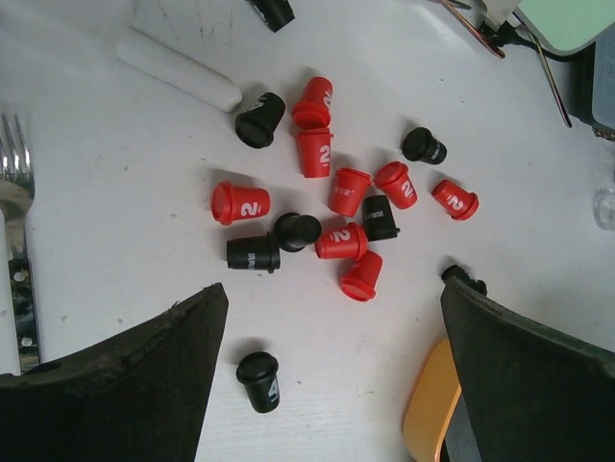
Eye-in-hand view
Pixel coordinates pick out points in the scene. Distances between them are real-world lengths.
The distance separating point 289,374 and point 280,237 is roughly 13.1 cm.
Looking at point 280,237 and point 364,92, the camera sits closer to point 280,237.
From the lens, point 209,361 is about 13.0 cm away.
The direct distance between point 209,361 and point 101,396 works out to 6.3 cm.
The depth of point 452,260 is 43.7 cm.
